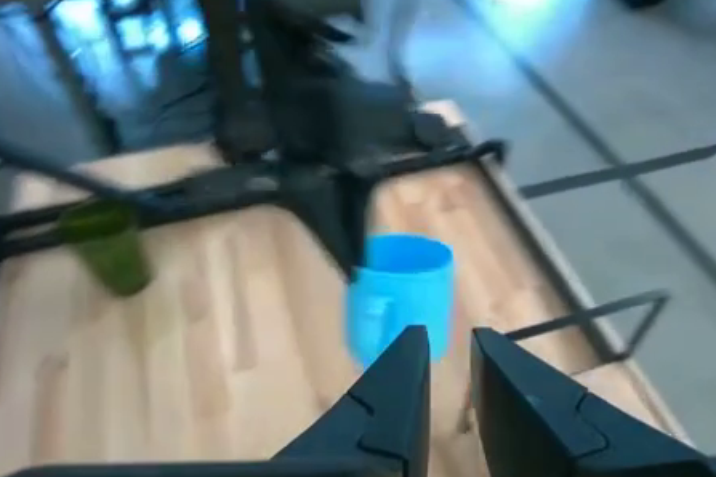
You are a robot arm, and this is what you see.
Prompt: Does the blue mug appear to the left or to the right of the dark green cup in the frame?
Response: right

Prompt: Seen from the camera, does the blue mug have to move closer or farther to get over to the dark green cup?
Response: farther

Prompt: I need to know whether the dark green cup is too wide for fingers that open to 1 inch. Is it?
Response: yes

